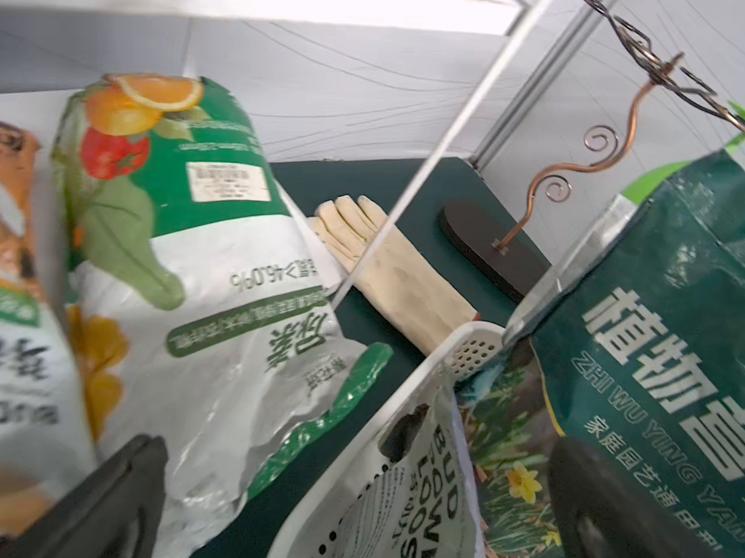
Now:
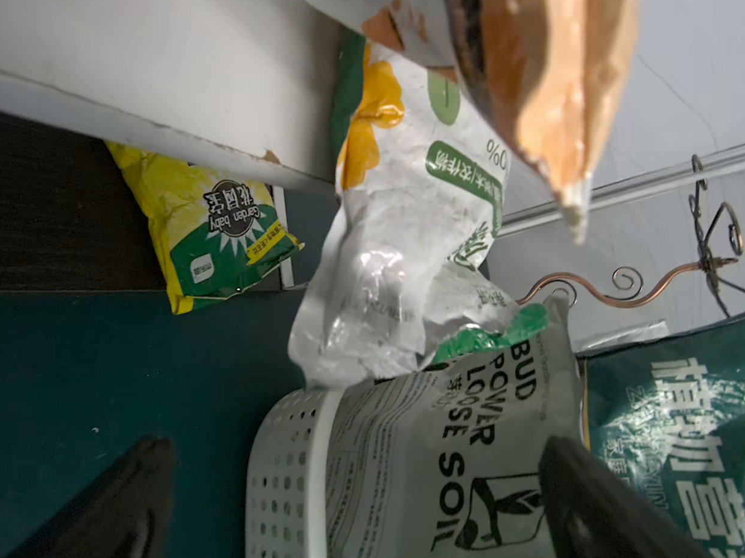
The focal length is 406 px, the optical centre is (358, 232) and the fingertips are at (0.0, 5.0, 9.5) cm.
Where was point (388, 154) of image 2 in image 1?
[131, 377]
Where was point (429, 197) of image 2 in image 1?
[184, 378]
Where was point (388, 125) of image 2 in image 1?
[119, 357]
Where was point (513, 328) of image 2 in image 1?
[338, 398]
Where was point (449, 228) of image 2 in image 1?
[212, 388]
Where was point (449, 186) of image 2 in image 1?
[201, 352]
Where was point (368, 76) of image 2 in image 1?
[86, 335]
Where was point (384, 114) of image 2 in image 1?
[112, 354]
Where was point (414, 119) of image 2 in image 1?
[140, 335]
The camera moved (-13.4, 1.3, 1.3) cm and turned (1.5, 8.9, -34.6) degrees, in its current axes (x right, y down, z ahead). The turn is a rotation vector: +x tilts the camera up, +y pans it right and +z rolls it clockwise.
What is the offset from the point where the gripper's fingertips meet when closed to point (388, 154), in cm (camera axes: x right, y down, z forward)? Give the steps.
In image 1: (131, 377)
Lens distortion: small
Without the rotation = (131, 377) rotated by (-1.5, -8.9, 34.6) degrees = (-12, 212)
Shift in x = -12 - 388 = -400 px
Pixels from centre = -12 - 358 = -370 px
Depth = (focal length · move right - pixels from centre · move ahead) / shift = (406 · (-13.4) - (-370) · 1.3) / (-400) = (-5440.4 - (-481)) / (-400) = -4959.4 / (-400) = 12.4 cm
Right of the camera ≈ 0.9 cm
Down from the camera ≈ -2.2 cm
Offset = (right, down, depth) - fingertips = (0.9, -2.2, 12.4) - (0.0, 5.0, 9.5) = (0.9, -7.2, 2.9) cm
Would closing now pinch that exact spot? no
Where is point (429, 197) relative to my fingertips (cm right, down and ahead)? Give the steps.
In image 1: (184, 378)
Lens distortion: small
Without the rotation = (184, 378) rotated by (-1.5, -8.9, 34.6) degrees = (42, 246)
Shift in x = 42 - 429 = -387 px
Pixels from centre = 42 - 358 = -316 px
Depth = (focal length · move right - pixels from centre · move ahead) / shift = (406 · (-13.4) - (-316) · 1.3) / (-387) = (-5440.4 - (-410.8)) / (-387) = -5029.6 / (-387) = 13.0 cm
Right of the camera = (x - centre x) · depth / focal length = (429 - 358) · 13.0 / 406 = 2.3 cm
Down from the camera = (y - centre y) · depth / focal length = (197 - 232) · 13.0 / 406 = -1.1 cm
Offset = (right, down, depth) - fingertips = (2.3, -1.1, 13.0) - (0.0, 5.0, 9.5) = (2.3, -6.1, 3.5) cm
Would closing now pinch that exact spot? no
